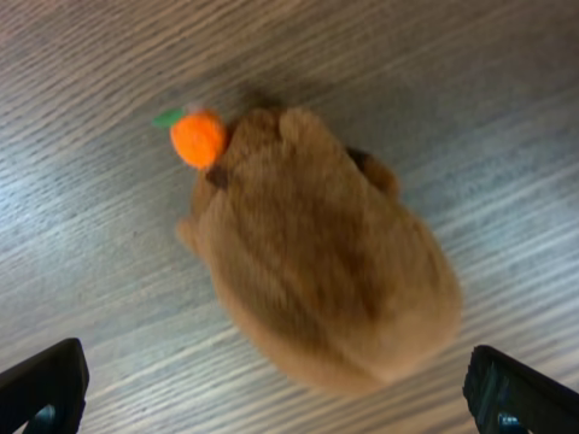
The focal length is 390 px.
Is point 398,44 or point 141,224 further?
point 141,224

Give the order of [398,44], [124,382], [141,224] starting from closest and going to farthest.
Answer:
[398,44] < [141,224] < [124,382]

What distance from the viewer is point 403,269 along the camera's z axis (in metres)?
0.134

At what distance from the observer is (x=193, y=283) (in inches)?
8.16

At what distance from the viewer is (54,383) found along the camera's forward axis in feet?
0.264

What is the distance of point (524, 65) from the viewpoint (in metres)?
0.176

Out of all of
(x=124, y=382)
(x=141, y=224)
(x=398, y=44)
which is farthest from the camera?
(x=124, y=382)

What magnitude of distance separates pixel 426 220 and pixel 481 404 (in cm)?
11.9

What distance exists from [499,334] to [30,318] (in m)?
0.262

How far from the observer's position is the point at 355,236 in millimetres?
134

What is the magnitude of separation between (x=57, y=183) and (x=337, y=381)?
0.159 meters

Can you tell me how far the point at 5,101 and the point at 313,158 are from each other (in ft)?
0.485

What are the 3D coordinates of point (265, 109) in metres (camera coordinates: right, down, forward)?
(-0.011, -0.050, 0.180)

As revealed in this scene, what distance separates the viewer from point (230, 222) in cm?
13.7

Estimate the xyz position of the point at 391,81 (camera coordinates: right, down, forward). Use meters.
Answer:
(0.046, -0.061, 0.177)

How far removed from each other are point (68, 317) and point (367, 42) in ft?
0.685

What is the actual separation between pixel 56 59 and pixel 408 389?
0.828 feet

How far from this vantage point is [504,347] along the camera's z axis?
22.3 cm

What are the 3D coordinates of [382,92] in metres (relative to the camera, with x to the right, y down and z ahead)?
(0.042, -0.057, 0.178)

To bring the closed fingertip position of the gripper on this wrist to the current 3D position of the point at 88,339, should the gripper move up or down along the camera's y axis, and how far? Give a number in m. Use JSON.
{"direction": "down", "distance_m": 0.034}

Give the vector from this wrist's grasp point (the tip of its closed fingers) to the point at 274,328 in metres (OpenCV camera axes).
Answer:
(-0.004, 0.005, 0.043)

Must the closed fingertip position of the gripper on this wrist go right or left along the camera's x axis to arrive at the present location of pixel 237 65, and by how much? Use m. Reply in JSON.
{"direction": "left", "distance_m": 0.022}

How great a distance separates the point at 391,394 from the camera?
0.761ft

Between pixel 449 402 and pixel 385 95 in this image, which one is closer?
pixel 385 95

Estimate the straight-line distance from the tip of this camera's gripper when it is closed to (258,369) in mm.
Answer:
142

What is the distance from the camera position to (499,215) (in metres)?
0.198

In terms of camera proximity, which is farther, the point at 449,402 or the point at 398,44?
the point at 449,402
